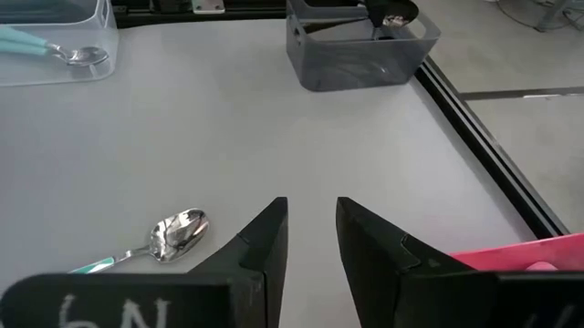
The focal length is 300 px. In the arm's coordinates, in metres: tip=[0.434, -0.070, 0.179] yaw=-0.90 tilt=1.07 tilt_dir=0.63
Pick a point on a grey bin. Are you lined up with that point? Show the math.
Grey bin: at (341, 60)
Where the gripper would land if it went straight down: (285, 322)
Error right in the picture ≈ 0.065 m
Error up in the picture ≈ 0.297 m
Picture right, in the arm's axes = (cos(yaw), sin(yaw)) = (cos(-0.90), sin(-0.90)) = (0.622, -0.783)
Picture up, in the arm's axes = (-sin(yaw), cos(yaw)) = (0.783, 0.622)
Move = error right × picture right + error up × picture up = 0.065 × (0.622, -0.783) + 0.297 × (0.783, 0.622) = (0.273, 0.134) m
Goal = tip + move = (0.434, -0.070) + (0.273, 0.134) = (0.707, 0.064) m
Length of the move = √(0.273² + 0.134²) = 0.304 m
Lined up (within 0.02 m)? 0.304 ≥ 0.02, so no
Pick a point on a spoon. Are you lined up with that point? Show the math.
Spoon: at (179, 231)
Where the gripper would land if it went straight down: (285, 322)
Error right in the picture ≈ -0.101 m
Error up in the picture ≈ 0.071 m
Picture right, in the arm's axes = (cos(yaw), sin(yaw)) = (cos(-0.90), sin(-0.90)) = (0.622, -0.783)
Picture up, in the arm's axes = (-sin(yaw), cos(yaw)) = (0.783, 0.622)
Move = error right × picture right + error up × picture up = -0.101 × (0.622, -0.783) + 0.071 × (0.783, 0.622) = (-0.007, 0.123) m
Goal = tip + move = (0.434, -0.070) + (-0.007, 0.123) = (0.427, 0.053) m
Length of the move = √((-0.007)² + 0.123²) = 0.123 m
Lined up (within 0.02 m)? 0.123 ≥ 0.02, so no
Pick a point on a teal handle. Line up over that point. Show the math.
Teal handle: at (35, 40)
Where the gripper would land if it went straight down: (285, 322)
Error right in the picture ≈ -0.313 m
Error up in the picture ≈ 0.283 m
Picture right, in the arm's axes = (cos(yaw), sin(yaw)) = (cos(-0.90), sin(-0.90)) = (0.622, -0.783)
Picture up, in the arm's axes = (-sin(yaw), cos(yaw)) = (0.783, 0.622)
Move = error right × picture right + error up × picture up = -0.313 × (0.622, -0.783) + 0.283 × (0.783, 0.622) = (0.027, 0.421) m
Goal = tip + move = (0.434, -0.070) + (0.027, 0.421) = (0.461, 0.351) m
Length of the move = √(0.027² + 0.421²) = 0.422 m
Lined up before the move (within 0.02 m)? 0.422 ≥ 0.02, so no
